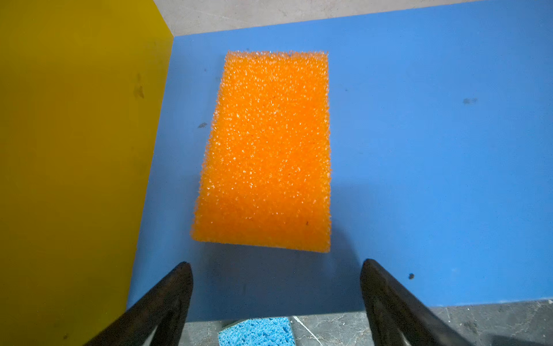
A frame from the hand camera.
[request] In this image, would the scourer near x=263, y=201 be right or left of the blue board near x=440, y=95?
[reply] Left
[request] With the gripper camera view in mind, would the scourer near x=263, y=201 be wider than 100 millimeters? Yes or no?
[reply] No
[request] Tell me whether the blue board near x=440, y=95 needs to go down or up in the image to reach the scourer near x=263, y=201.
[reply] Down
